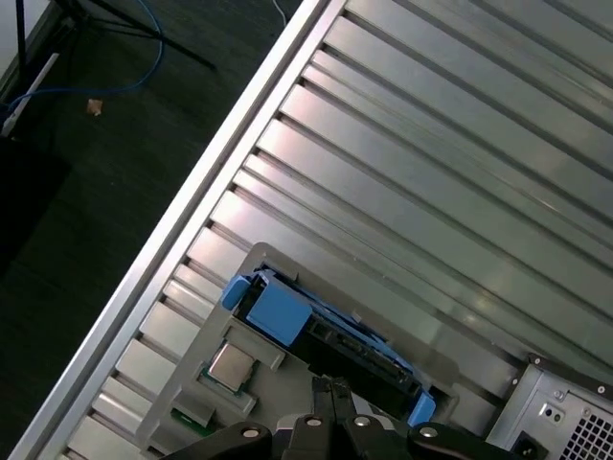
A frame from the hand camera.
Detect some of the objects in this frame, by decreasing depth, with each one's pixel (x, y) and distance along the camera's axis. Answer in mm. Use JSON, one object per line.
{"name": "black metal stand", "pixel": [20, 25], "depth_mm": 903}
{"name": "silver CPU chip", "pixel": [231, 366], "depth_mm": 322}

